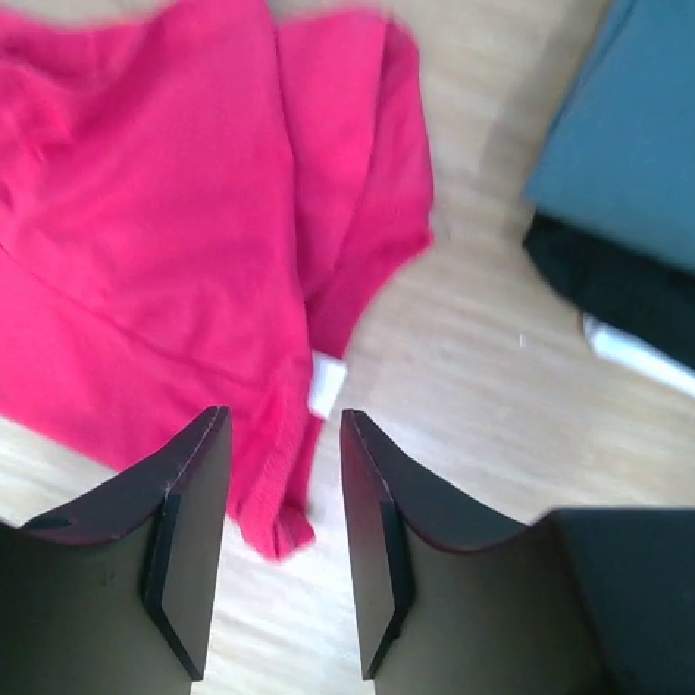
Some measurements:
Q: I need the small white tag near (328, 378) at the red cloth near (106, 228). Do I move it left or right in the picture?
A: left
Q: To reach the small white tag, which vertical direction in the picture must the red cloth near (106, 228) travel?
A: down
Q: Would 210 mm of travel straight ahead put the fingertips short of the red cloth near (106, 228)?
A: no
